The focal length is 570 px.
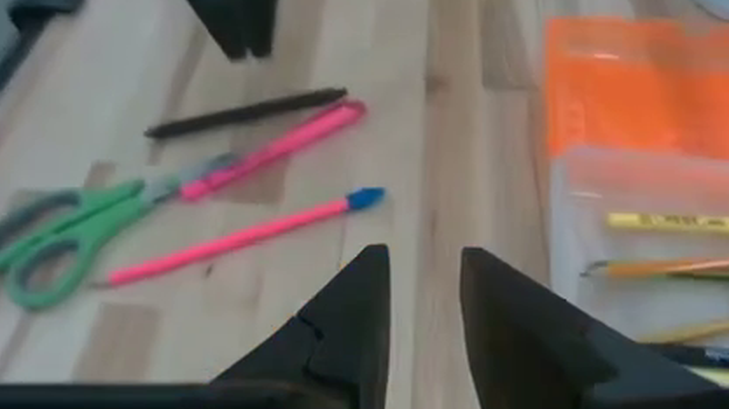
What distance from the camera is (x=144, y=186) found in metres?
0.370

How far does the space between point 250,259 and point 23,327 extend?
0.129 metres

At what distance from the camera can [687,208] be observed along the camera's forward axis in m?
0.346

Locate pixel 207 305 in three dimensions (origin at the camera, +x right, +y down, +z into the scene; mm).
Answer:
(-89, 56, 327)

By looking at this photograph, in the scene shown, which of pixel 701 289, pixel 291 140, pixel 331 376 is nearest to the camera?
pixel 331 376

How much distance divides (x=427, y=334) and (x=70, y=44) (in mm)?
371

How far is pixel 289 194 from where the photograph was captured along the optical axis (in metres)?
0.369

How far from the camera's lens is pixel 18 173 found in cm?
38.4

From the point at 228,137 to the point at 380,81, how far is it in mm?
120

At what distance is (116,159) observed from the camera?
38.9cm

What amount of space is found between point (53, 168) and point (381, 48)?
25.4 cm

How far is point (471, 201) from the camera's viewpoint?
1.185 feet

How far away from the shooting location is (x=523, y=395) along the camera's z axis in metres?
0.076

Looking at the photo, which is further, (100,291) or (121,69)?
(121,69)

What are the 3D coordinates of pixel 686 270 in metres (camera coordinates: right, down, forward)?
(0.181, 0.037, 0.319)

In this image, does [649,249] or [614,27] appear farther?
[614,27]

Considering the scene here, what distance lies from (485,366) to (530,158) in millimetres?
309

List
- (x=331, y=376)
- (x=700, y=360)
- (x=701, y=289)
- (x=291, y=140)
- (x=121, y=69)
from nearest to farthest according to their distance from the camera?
(x=331, y=376) < (x=700, y=360) < (x=701, y=289) < (x=291, y=140) < (x=121, y=69)

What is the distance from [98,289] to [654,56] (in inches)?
16.33

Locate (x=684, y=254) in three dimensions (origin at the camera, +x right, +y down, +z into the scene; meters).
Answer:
(0.187, 0.029, 0.331)

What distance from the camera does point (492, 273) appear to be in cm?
9.2

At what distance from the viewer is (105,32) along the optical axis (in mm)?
468

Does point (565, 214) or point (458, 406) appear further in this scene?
point (565, 214)
